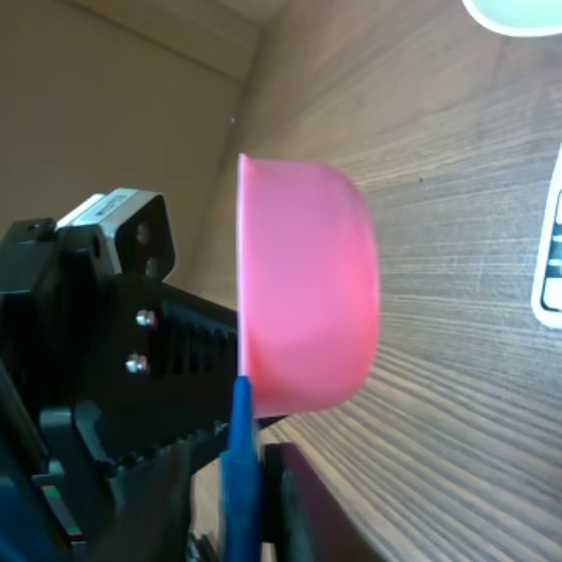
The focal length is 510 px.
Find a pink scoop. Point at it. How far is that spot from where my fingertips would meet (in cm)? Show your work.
Where the fingertips would meet: at (232, 466), depth ≈ 9.5 cm
Pink scoop: at (306, 252), depth ≈ 11.0 cm
Forward = object depth - fingertip depth = 11.0 - 9.5 = 1.5 cm
Right of the fingertips ≈ 1.6 cm
Down from the fingertips ≈ -4.1 cm
Distance = √(forward² + right² + down²) = √(1.5² + 1.6² + (-4.1)²) = 4.6 cm
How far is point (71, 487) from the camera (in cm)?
14.4
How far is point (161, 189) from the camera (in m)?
0.86
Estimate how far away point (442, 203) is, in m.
0.32
